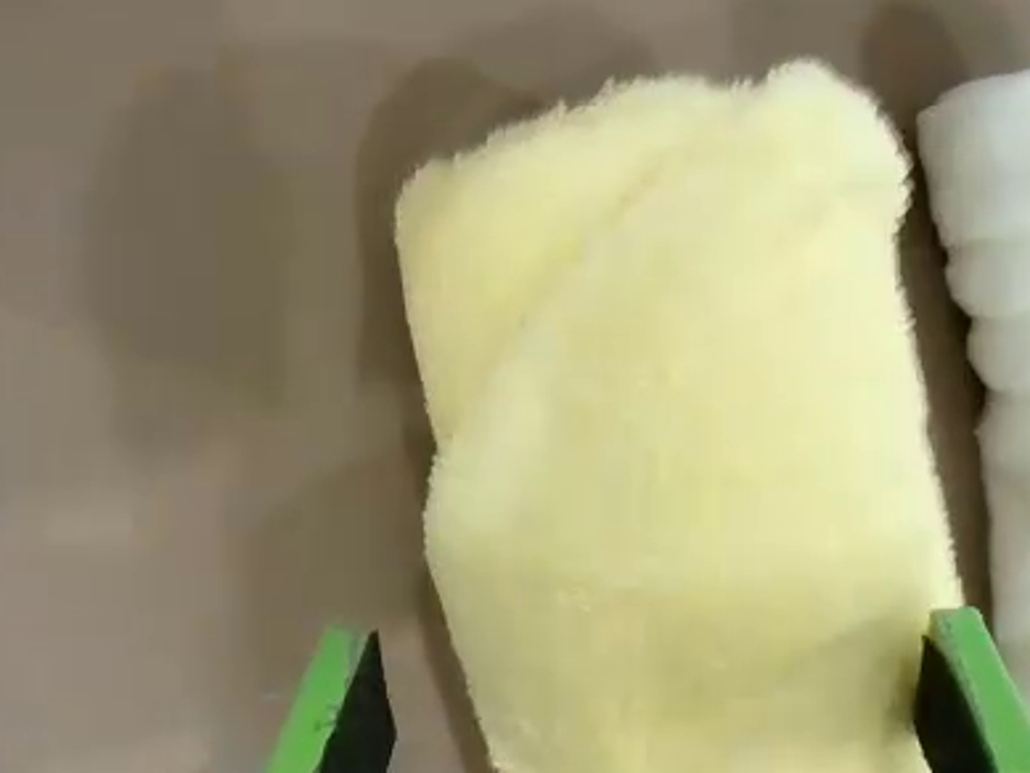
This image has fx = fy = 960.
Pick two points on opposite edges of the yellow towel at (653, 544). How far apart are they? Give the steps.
Physical span ≈ 8.2 cm
Edge pixels: (429, 571), (944, 510)
Span in pixels = √((944 − 429)² + (571 − 510)²) = 519 px
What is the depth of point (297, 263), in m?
0.160
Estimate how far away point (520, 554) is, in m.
0.132
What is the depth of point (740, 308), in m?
0.127
